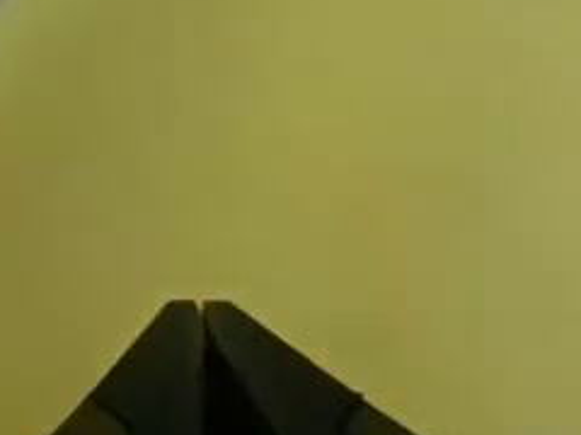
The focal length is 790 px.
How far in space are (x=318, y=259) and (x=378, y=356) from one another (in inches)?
0.82

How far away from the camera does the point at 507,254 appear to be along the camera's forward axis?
163 mm

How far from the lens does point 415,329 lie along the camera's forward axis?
0.506ft

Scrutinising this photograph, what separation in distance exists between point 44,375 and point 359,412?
76 millimetres

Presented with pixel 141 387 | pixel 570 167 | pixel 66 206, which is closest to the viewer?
pixel 141 387

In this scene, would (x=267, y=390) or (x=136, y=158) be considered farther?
(x=136, y=158)

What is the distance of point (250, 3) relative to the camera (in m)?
0.160

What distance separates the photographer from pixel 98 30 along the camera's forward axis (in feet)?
0.491

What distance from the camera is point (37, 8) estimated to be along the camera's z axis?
0.483 ft

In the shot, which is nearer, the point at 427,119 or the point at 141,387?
the point at 141,387

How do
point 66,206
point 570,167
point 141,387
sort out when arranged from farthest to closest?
point 570,167 > point 66,206 > point 141,387

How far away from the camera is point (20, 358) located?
0.132m

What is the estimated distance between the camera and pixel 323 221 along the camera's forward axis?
0.505 ft

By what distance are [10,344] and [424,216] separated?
83 mm

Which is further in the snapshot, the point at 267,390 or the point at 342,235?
the point at 342,235

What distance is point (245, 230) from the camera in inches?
5.88

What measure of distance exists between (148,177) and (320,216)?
3.4 cm

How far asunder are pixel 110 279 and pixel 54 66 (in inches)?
1.68

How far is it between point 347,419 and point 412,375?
8.1 cm

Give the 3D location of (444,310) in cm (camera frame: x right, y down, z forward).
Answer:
(2.8, 1.8, 15.7)

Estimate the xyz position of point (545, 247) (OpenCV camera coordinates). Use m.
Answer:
(0.049, 0.006, 0.166)

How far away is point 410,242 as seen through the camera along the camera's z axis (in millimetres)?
158

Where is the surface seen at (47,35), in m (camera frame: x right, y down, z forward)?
(-0.047, -0.036, 0.146)
